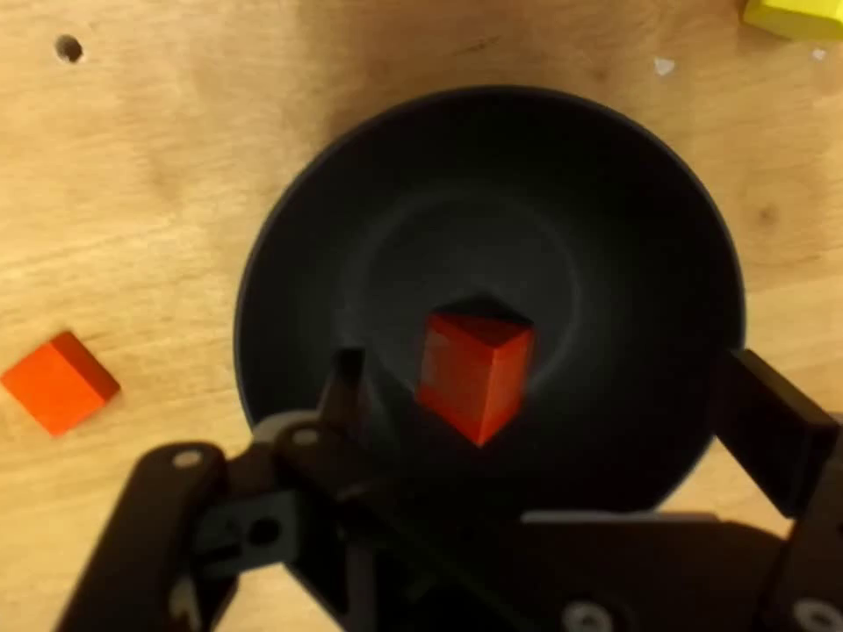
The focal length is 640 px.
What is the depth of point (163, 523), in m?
0.090
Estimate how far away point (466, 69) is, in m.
0.251
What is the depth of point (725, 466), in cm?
31.1
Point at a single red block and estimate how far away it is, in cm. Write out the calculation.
Position in the image: (473, 377)
Opposite edges: (464, 436), (482, 317)
Span in the image = sqrt((482 - 464)^2 + (436 - 317)^2) = 120 px
True span ≈ 5.0 cm
Distance from the camera = focal length * true span / span in the image = 640 * 5.0 / 120 = 26.7 cm
